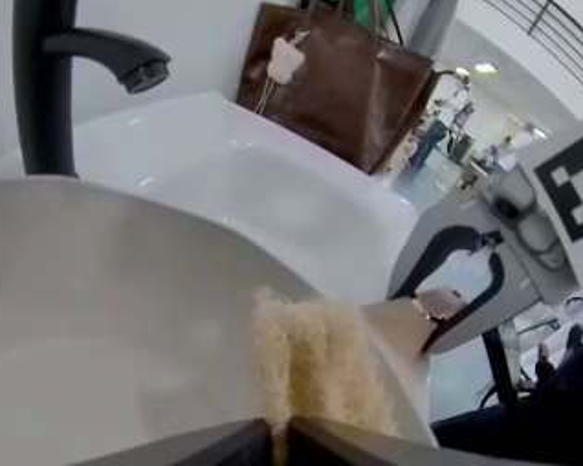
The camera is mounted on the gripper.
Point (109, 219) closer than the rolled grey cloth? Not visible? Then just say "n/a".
n/a

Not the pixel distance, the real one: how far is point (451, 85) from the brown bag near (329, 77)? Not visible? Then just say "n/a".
I'd say 3614 millimetres.

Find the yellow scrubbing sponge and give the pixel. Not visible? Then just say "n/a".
(318, 360)

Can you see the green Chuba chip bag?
No

